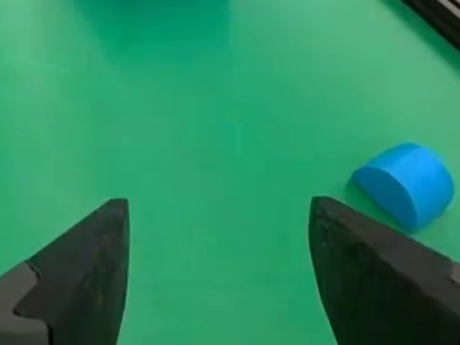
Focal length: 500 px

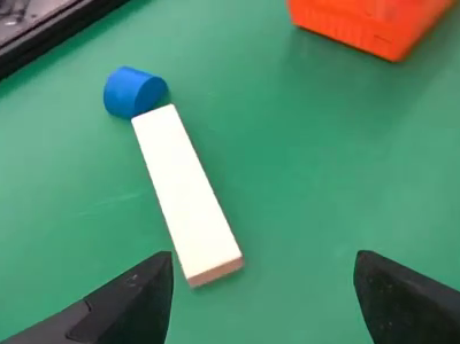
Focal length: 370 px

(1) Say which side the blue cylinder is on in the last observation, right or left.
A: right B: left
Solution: B: left
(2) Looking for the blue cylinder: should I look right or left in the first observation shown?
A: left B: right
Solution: B: right
